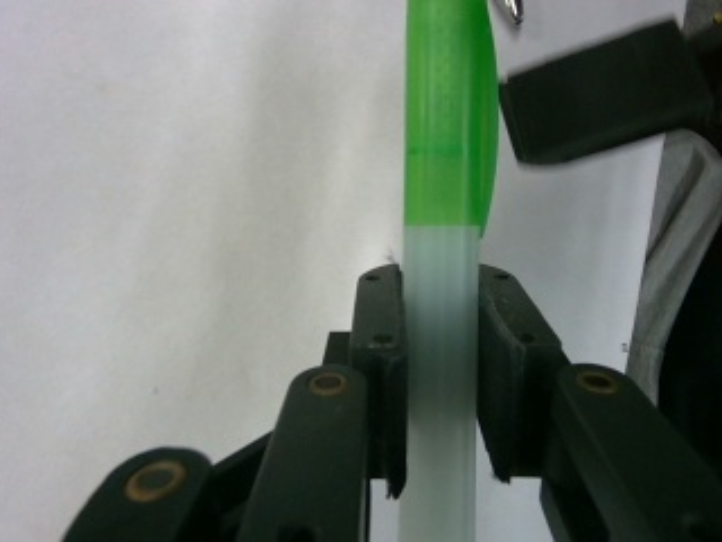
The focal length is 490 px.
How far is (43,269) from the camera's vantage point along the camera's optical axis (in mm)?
143

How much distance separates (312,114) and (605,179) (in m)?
0.10

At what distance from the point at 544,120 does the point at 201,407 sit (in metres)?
0.12

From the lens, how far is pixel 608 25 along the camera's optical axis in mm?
176

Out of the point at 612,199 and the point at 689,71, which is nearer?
the point at 689,71

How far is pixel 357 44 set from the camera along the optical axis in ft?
0.54

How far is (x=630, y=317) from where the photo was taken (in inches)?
6.38

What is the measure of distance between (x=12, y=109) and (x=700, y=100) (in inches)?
7.02

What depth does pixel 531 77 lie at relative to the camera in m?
0.11

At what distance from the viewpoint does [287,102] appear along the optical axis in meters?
0.16

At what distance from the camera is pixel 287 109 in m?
0.16

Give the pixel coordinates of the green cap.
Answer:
(450, 125)

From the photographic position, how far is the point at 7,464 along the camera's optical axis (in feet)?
0.45

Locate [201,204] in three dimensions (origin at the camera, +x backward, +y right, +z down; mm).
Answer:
(-151, -48, -20)

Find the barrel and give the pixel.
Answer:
(438,373)

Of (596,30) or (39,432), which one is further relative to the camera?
(596,30)

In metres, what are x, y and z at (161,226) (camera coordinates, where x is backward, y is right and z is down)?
(-0.148, -0.059, -0.013)

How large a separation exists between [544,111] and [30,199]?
0.466ft

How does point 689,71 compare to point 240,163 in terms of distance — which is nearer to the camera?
point 689,71
